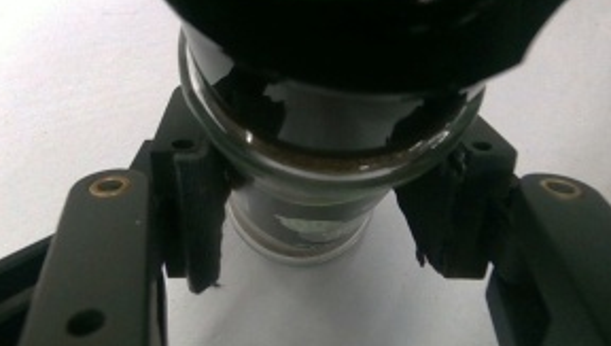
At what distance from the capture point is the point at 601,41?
16.0 cm

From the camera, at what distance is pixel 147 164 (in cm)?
6.4

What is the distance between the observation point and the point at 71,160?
0.135 m

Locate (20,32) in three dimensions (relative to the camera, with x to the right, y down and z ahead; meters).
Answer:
(-0.096, -0.047, 0.148)

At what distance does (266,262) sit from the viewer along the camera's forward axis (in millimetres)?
129

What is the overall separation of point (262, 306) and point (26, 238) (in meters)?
0.070

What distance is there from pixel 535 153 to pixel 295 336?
0.091m

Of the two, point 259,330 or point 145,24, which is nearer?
point 259,330

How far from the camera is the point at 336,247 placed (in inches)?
4.57

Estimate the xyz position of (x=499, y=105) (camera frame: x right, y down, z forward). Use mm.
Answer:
(62, -22, 149)

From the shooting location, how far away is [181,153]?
5.8cm

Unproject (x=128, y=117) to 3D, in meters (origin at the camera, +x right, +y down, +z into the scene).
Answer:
(-0.055, -0.017, 0.140)

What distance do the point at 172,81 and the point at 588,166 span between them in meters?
0.132

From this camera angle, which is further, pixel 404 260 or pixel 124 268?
pixel 404 260

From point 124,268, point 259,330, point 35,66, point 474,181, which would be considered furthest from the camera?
point 35,66

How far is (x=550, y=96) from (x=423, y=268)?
0.072m

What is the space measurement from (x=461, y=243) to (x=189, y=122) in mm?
41

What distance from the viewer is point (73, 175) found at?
134mm

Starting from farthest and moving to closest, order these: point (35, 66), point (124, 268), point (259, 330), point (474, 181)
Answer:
point (35, 66), point (259, 330), point (474, 181), point (124, 268)

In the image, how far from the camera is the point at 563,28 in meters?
0.161

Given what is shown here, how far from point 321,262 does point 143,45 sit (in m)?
0.091

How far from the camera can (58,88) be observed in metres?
0.142

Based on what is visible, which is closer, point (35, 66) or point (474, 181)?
point (474, 181)
